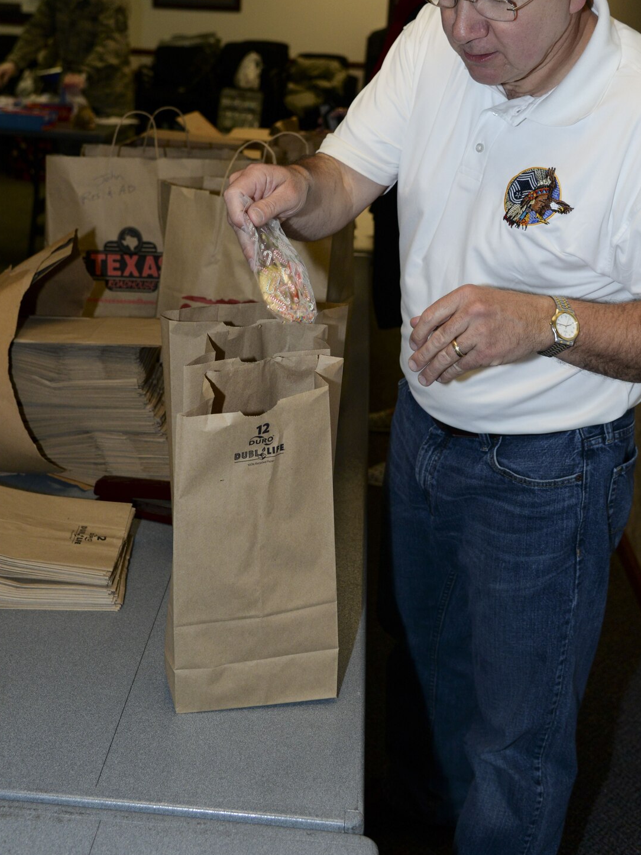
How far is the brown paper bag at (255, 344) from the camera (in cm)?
108.7
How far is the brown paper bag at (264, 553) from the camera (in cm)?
95.7
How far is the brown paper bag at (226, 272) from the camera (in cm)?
164.0
